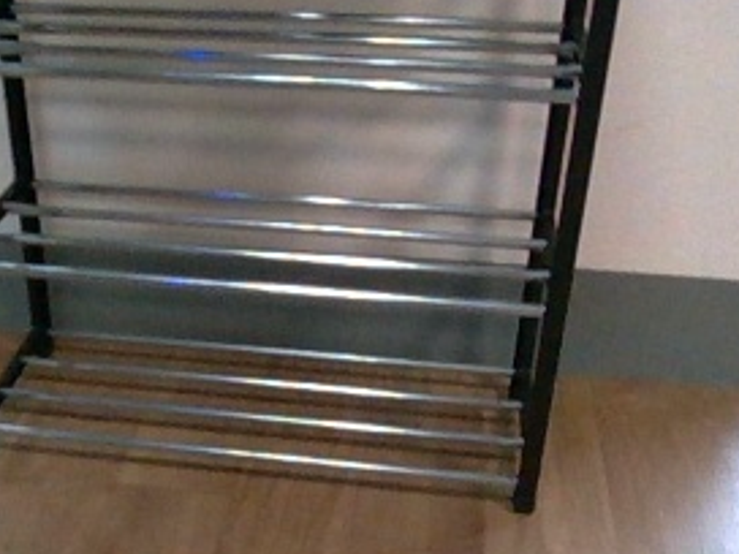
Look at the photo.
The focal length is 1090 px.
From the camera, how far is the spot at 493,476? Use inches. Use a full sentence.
The range from the camera to the spot at 493,476 is 37.3 inches.
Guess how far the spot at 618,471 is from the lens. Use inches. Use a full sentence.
The depth of the spot at 618,471 is 38.2 inches.
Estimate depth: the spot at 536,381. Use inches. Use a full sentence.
The distance between the lens and the spot at 536,381 is 34.5 inches.
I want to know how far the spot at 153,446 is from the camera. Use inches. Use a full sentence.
The depth of the spot at 153,446 is 36.9 inches.
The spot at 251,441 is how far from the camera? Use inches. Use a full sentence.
Looking through the camera, the spot at 251,441 is about 38.5 inches away.
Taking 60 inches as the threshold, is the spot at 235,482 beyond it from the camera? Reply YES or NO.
NO
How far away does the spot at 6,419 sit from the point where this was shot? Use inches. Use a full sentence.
Relative to the camera, the spot at 6,419 sits at a depth of 38.8 inches.
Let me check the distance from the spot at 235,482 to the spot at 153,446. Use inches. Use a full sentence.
Taking depth into account, the spot at 235,482 and the spot at 153,446 are 3.2 inches apart.
